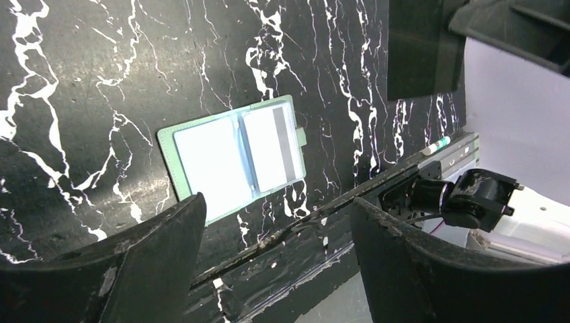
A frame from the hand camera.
pixel (530,219) camera distance (mm)	385
pixel (185,210) camera distance (mm)	119
the pale card at (272,148) camera distance (mm)	323
the green-capped marker at (437,145) camera distance (mm)	585
pixel (124,194) camera distance (mm)	253
pixel (212,282) camera distance (mm)	316
pixel (46,155)/pixel (368,31) farther from lens	pixel (368,31)
pixel (316,41) depth from viewpoint (mm)	366
